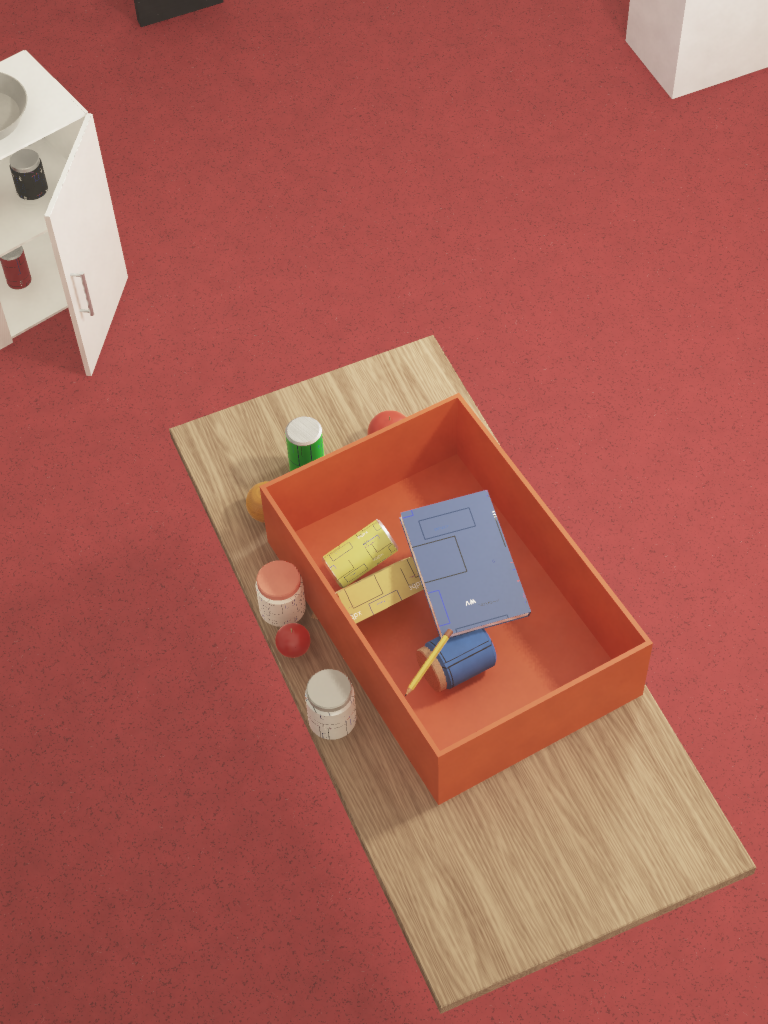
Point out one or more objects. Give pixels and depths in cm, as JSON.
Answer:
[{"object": "pencil", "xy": [429, 661], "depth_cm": 282.1}, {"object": "can", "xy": [303, 441], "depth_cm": 307.8}]

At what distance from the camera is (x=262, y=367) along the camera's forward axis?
4.451 m

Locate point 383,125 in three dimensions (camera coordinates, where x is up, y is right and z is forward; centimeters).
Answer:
(110.9, -0.1, 495.5)

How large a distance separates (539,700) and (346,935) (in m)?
1.085

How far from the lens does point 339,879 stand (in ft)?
11.948

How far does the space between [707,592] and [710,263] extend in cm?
104.3

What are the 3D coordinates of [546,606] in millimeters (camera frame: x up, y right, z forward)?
(-165, 283, 3006)

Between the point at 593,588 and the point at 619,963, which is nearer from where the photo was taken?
the point at 593,588

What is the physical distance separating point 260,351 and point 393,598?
168.2cm

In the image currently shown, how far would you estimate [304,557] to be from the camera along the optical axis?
9.485 feet

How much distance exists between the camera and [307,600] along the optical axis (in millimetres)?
3018

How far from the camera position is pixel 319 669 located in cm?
295.0

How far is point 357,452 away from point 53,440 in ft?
5.000

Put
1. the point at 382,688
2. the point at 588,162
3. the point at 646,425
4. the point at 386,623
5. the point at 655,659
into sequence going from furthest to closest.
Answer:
the point at 588,162 > the point at 646,425 > the point at 655,659 > the point at 386,623 > the point at 382,688

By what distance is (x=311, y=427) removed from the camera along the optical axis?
3095mm

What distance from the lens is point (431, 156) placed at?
487.7 cm

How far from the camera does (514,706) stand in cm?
289.5

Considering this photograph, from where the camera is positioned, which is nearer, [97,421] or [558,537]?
[558,537]
